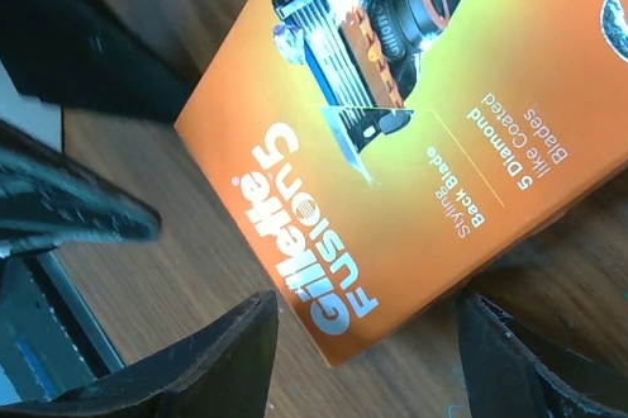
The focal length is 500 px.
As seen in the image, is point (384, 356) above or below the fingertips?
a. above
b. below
b
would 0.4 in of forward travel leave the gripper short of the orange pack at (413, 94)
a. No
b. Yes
b
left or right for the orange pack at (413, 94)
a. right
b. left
a
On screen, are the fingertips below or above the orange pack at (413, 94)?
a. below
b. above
a
